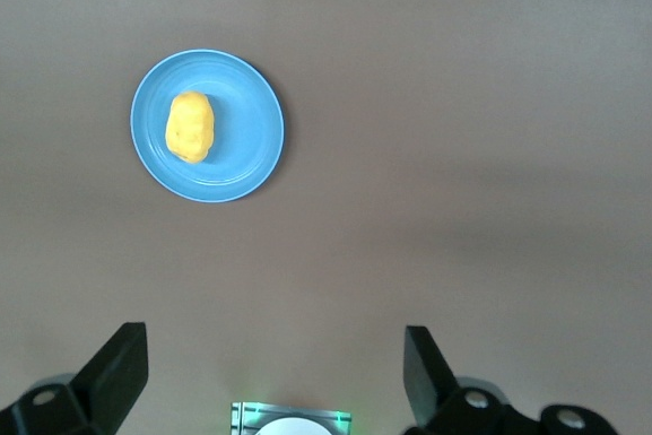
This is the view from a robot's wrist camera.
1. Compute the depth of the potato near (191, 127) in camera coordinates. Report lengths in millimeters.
~531 millimeters.
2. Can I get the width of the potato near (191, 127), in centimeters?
~5.8 centimeters.
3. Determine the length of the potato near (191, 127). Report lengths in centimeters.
~8.6 centimeters.
